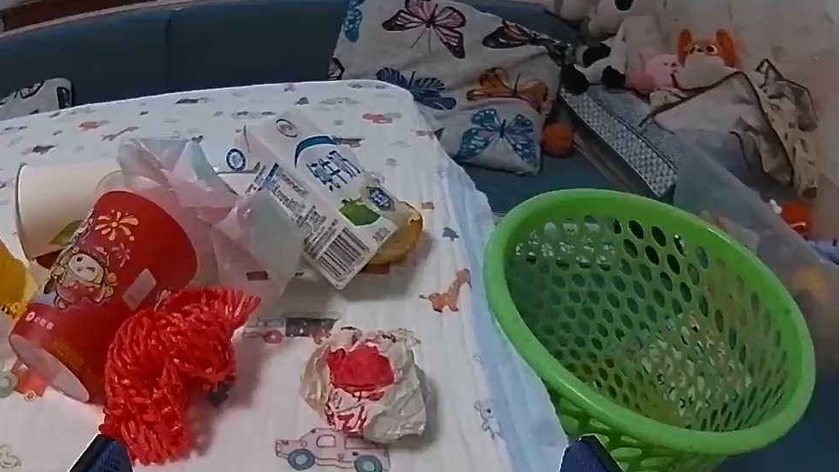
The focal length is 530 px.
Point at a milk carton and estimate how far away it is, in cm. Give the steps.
Pixel: (344, 210)
Opposite edges: (247, 126), (374, 253)
Size in pixels = sqrt((374 - 247)^2 + (253 - 126)^2) = 180 px
True size ≈ 10.6 cm
Depth = focal length * true size / size in pixels = 530 * 10.6 / 180 = 31.2 cm
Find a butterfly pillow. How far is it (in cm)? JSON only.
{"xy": [469, 63], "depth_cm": 122.9}
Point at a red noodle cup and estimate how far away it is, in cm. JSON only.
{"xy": [128, 253], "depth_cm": 26.8}
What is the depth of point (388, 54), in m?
1.233
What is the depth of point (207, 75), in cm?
134.7
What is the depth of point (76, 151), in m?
0.551
